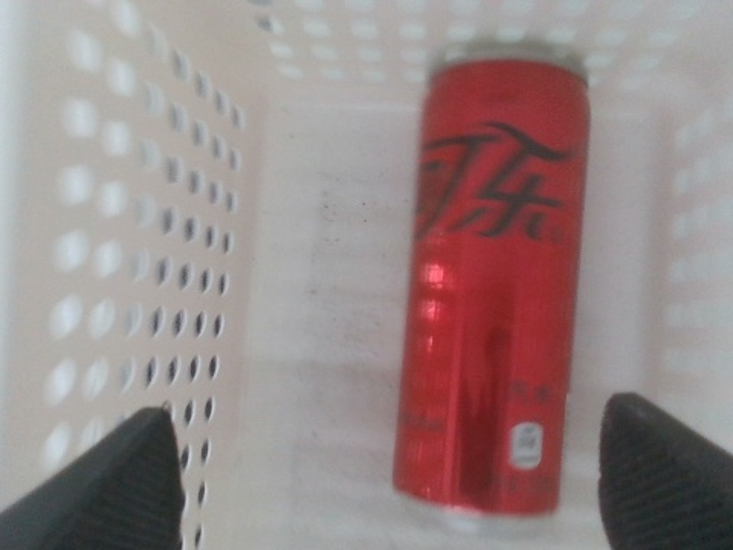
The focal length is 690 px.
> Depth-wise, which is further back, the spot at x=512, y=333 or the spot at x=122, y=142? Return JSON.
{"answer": "spot at x=512, y=333"}
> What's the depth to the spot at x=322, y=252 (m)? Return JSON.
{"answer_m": 0.260}
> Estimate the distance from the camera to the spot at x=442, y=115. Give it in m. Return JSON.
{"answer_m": 0.226}
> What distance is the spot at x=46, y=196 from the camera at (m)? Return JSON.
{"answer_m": 0.150}
